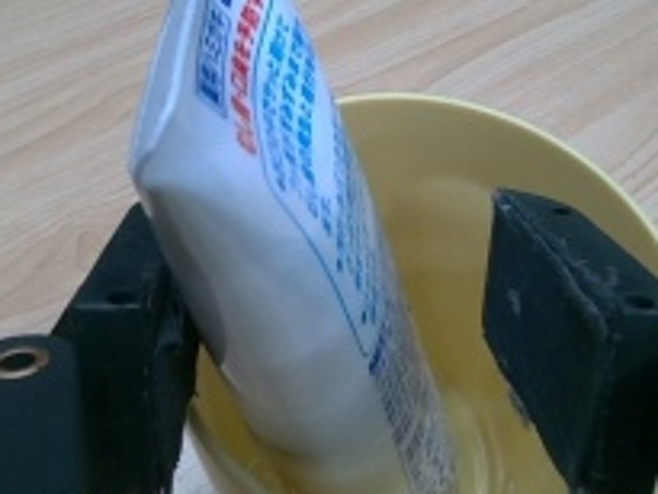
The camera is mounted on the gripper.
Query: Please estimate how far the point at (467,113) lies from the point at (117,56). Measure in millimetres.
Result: 190 millimetres
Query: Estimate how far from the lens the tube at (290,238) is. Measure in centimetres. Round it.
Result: 7 centimetres
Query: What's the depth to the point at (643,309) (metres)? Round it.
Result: 0.07 metres
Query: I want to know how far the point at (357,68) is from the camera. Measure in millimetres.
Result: 286 millimetres
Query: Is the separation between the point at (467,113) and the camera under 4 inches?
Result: no
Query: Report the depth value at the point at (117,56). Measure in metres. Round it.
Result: 0.28 metres
